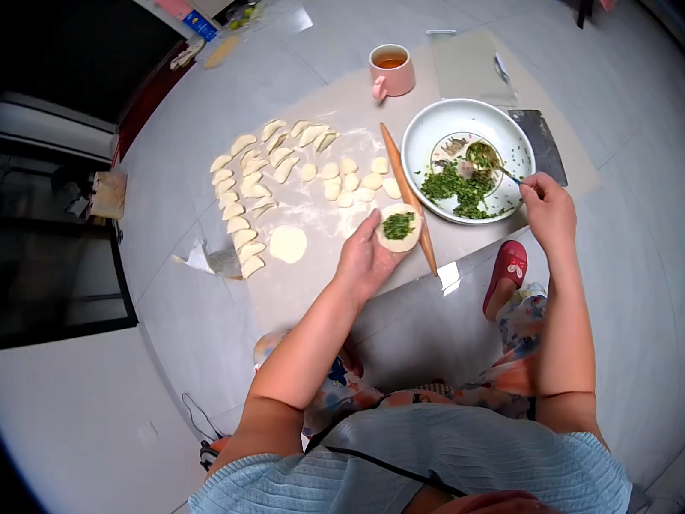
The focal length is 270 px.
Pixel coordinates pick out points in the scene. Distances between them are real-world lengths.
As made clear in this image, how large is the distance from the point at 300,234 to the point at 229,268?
34.1 cm

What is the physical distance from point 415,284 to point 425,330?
0.149 m

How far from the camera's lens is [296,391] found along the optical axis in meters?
0.324

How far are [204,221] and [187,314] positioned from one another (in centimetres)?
42.8

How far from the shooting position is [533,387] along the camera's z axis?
295mm

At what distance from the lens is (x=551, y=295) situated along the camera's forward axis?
261mm

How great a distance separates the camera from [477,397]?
0.400m

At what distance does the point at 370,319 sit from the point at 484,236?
479mm

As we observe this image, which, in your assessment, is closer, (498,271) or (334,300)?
(334,300)

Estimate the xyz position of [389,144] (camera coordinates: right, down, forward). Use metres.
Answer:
(0.087, -0.217, 0.472)

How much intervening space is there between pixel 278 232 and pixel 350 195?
17.2 cm

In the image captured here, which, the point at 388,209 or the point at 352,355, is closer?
the point at 388,209

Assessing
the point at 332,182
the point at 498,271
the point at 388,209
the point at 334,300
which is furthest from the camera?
the point at 498,271

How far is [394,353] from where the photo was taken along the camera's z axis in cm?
79.2

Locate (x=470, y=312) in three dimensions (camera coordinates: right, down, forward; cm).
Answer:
(38.7, 16.8, 72.6)

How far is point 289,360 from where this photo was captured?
32.9 centimetres

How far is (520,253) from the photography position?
0.660m

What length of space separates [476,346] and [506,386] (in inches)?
14.81

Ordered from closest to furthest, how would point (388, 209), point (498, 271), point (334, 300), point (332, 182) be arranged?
point (334, 300)
point (388, 209)
point (332, 182)
point (498, 271)

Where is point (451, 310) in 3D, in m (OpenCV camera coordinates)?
(0.330, 0.162, 0.747)

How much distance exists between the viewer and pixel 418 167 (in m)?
0.459

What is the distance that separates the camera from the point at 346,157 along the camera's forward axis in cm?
51.1
